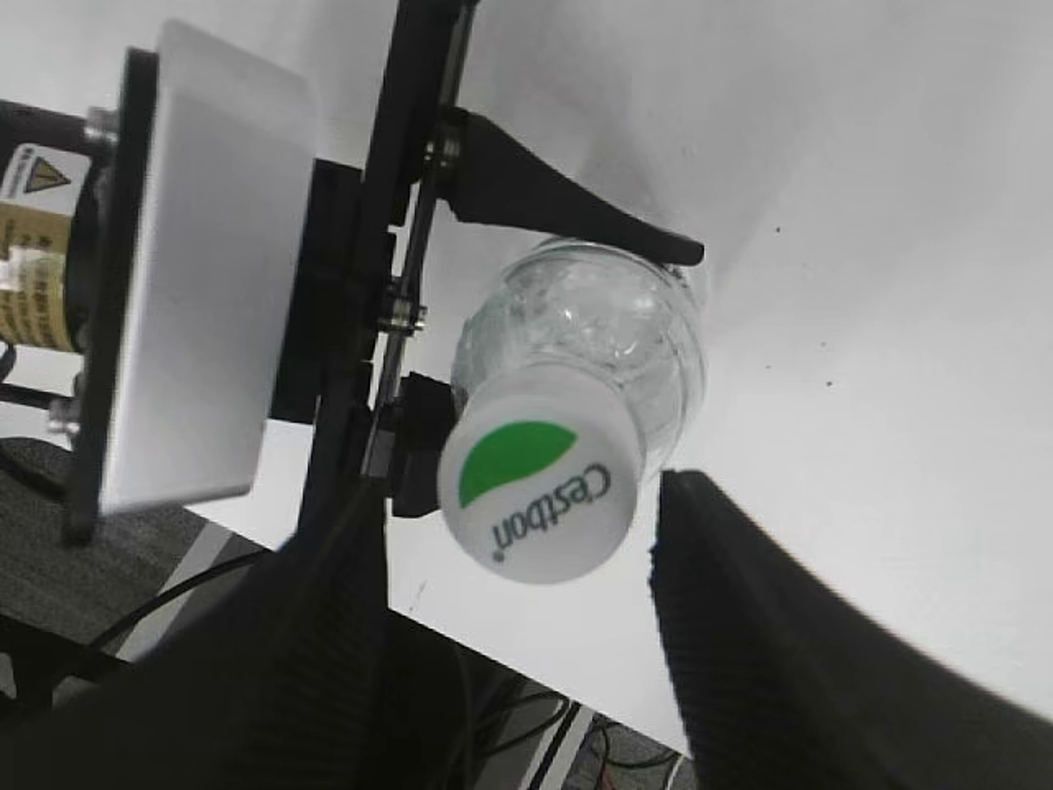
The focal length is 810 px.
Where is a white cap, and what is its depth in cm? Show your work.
Location: (543, 456)
Opposite edges: (518, 580), (561, 366)
Size in pixels = sqrt((561 - 518)**2 + (580 - 366)**2) = 218 px
Real size ~ 3.4 cm
Depth = focal length * real size / size in pixels = 810 * 3.4 / 218 = 12.6 cm
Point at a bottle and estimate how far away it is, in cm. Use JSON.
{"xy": [579, 377], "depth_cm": 12.7}
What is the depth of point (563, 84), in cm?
27.8
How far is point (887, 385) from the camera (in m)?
0.282
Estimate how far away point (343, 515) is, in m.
0.102
